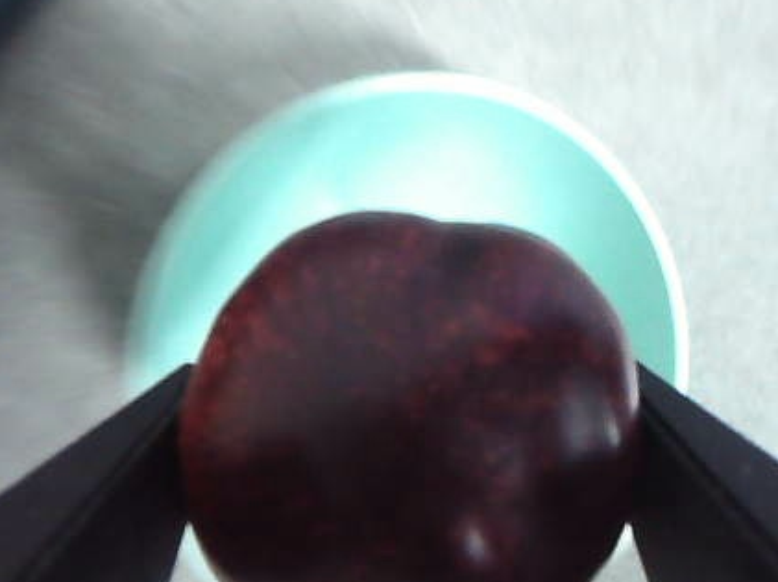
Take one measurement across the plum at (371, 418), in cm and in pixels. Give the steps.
Real size ≈ 5.4 cm
Opposite edges: (180, 418), (636, 418)
Size in the image = 636 − 180 = 456 px
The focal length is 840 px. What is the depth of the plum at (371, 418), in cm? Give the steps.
Depth = focal length × real size ÷ size in the image = 840 × 5.4 ÷ 456 = 9.9 cm
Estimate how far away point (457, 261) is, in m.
0.103
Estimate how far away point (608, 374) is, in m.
0.099
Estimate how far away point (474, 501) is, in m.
0.089
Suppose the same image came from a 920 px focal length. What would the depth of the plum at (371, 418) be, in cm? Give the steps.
Depth = focal length × real size ÷ size in the image = 920 × 5.4 ÷ 456 = 10.9 cm
